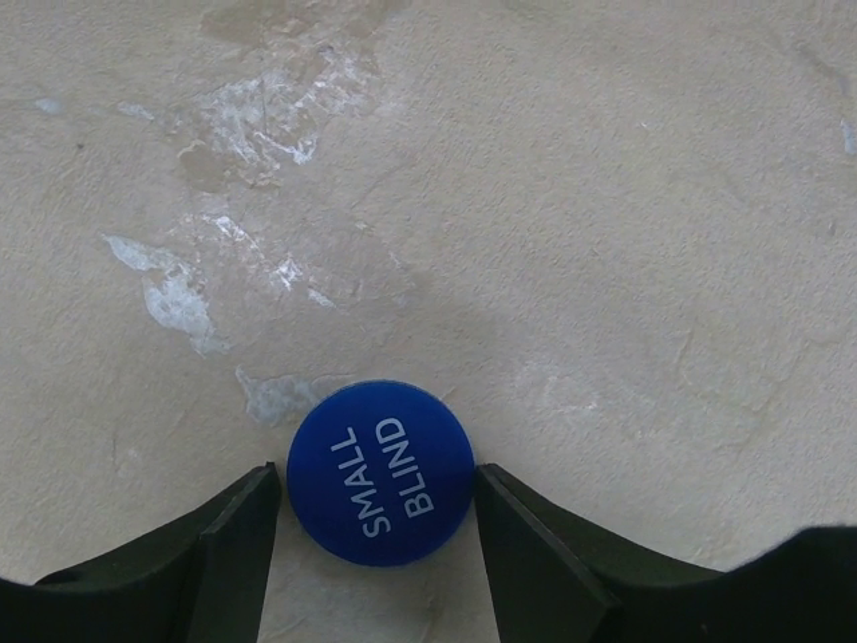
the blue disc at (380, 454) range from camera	0.14 metres
